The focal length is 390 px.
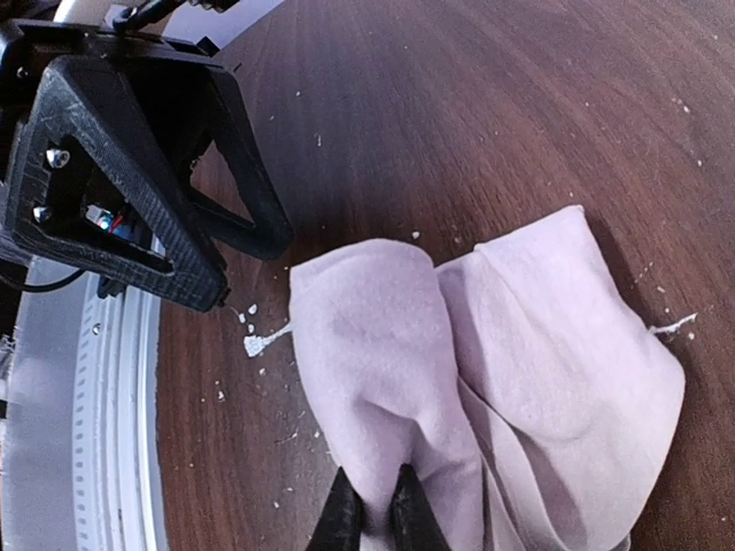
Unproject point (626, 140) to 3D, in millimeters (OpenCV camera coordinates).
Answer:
(88, -46, 111)

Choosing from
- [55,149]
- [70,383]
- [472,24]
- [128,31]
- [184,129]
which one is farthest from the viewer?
[70,383]

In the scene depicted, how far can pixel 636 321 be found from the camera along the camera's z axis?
85 mm

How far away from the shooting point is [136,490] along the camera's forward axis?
173 millimetres

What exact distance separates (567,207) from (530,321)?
0.120ft

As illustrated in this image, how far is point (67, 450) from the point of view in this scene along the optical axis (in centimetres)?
23.1

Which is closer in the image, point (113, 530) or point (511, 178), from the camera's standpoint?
point (511, 178)

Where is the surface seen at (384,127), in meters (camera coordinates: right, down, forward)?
(0.005, -0.067, 0.172)

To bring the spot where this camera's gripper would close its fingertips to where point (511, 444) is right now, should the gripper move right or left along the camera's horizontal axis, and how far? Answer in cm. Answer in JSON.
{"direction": "right", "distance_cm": 3.7}

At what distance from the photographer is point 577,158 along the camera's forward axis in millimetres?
119

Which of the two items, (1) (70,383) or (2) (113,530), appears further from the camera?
(1) (70,383)

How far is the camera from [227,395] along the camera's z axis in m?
0.161

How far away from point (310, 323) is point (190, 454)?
120mm

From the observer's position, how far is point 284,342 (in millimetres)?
155

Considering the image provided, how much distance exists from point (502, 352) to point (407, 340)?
30 mm

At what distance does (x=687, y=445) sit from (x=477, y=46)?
7.19 inches

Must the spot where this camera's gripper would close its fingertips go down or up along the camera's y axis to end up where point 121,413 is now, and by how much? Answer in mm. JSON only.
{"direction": "down", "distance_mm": 35}

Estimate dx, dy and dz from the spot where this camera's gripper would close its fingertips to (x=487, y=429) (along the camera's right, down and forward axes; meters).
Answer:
(0.031, -0.010, 0.009)

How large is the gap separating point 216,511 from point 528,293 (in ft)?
0.507

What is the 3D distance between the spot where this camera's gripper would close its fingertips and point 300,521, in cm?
5.4

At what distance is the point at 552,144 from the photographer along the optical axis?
0.412ft

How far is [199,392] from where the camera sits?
0.171 metres

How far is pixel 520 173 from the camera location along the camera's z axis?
0.421 ft

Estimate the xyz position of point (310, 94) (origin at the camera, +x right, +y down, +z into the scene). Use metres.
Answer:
(-0.037, -0.107, 0.216)

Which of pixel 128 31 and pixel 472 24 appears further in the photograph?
pixel 472 24

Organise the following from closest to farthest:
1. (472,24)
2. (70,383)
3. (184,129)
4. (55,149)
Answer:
(55,149) < (184,129) < (472,24) < (70,383)

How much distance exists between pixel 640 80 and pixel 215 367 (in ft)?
0.728
